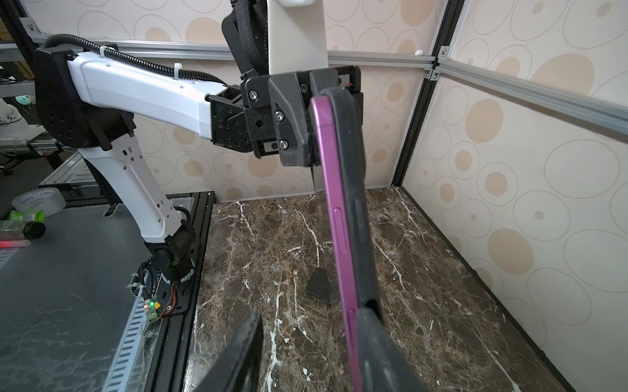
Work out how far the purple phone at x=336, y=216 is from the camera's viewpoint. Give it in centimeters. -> around 9.5 cm
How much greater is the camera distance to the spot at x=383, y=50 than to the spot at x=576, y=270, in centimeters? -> around 21.7 cm
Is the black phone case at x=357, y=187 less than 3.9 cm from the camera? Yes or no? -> no
